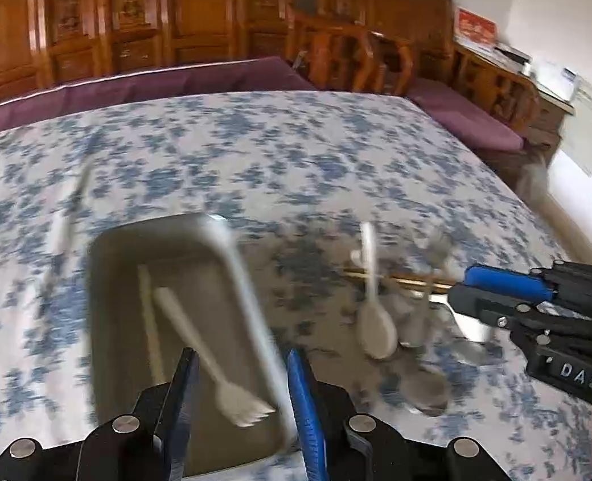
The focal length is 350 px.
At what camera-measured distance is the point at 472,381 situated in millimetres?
281

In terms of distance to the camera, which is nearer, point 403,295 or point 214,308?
point 214,308

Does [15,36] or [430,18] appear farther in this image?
[430,18]

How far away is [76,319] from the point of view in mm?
257

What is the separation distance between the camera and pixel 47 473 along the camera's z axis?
0.052m

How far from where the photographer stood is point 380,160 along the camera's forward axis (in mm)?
531

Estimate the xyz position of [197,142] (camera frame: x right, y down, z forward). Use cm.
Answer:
(-14.0, -14.6, 48.7)

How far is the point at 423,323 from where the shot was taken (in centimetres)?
31.9

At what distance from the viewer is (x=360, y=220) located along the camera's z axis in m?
0.413

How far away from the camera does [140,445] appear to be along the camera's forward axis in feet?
0.222

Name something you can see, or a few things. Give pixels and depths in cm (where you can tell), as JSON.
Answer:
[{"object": "white plastic spoon", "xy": [375, 305], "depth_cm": 31.9}, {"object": "blue-flowered white tablecloth", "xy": [29, 316], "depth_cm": 24.6}, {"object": "white plastic fork", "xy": [206, 356]}, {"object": "pale wooden chopstick", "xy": [150, 316], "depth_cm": 27.3}, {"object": "grey metal rectangular tray", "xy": [109, 294], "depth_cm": 27.7}]

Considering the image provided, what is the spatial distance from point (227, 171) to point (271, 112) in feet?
0.678

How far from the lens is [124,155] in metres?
0.443

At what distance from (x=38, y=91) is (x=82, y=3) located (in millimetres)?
355

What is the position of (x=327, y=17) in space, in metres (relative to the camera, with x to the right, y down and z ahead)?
(0.139, -0.801, 1.078)

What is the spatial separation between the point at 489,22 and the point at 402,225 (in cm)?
173.0

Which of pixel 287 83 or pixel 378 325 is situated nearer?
pixel 378 325

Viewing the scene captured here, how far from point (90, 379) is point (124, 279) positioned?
0.433 ft
